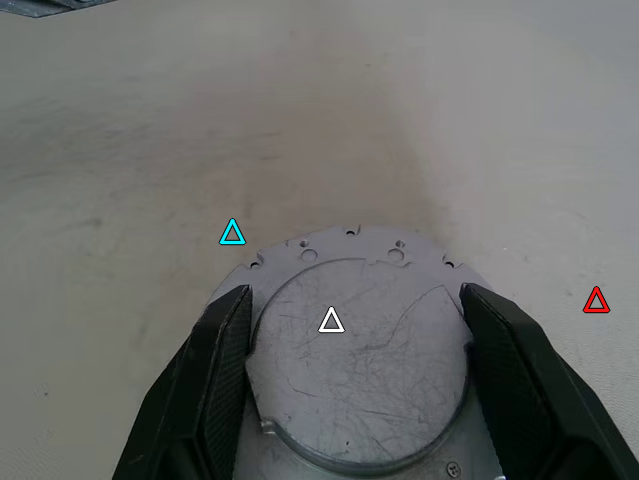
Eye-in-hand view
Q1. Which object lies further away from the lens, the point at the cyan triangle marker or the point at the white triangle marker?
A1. point at the cyan triangle marker

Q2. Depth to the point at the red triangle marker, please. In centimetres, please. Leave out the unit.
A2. 13.9

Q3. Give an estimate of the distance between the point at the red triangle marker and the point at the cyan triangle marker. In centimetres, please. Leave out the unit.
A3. 14.2

